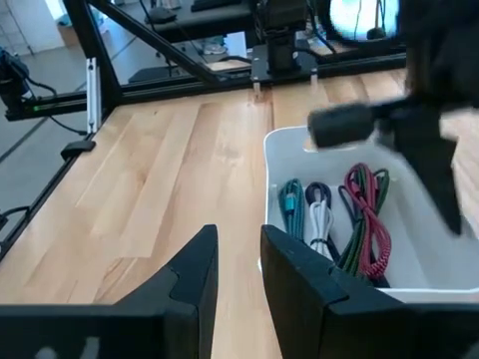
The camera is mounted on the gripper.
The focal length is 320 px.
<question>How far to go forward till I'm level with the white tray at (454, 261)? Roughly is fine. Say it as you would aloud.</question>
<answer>Ninety-five millimetres.</answer>
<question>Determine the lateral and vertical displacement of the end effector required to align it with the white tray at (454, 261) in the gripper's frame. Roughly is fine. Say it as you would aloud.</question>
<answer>One hundred sixty-one millimetres to the right; seventy-seven millimetres down.</answer>
